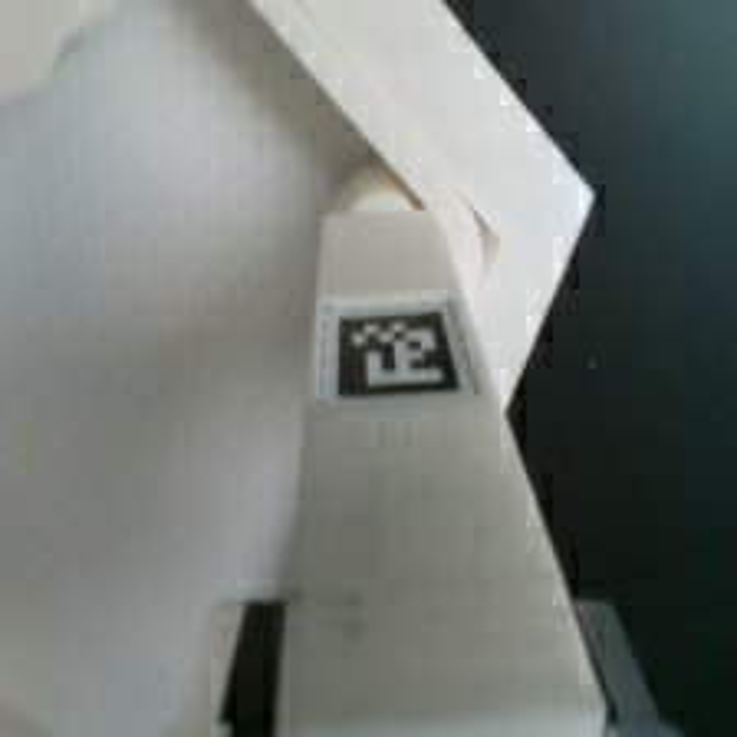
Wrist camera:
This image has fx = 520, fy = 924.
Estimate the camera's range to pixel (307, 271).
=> 17.7 centimeters, roughly.
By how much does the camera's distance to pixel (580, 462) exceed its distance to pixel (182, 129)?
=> 4.2 centimeters more distance.
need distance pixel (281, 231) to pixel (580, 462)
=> Roughly 12.6 centimeters.
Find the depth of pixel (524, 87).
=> Somewhere near 17.4 centimeters.
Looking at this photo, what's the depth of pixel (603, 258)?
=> It's 18.9 centimeters away.
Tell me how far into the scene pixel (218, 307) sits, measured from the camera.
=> The camera is 17.7 centimeters from pixel (218, 307).
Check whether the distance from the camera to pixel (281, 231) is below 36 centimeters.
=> yes
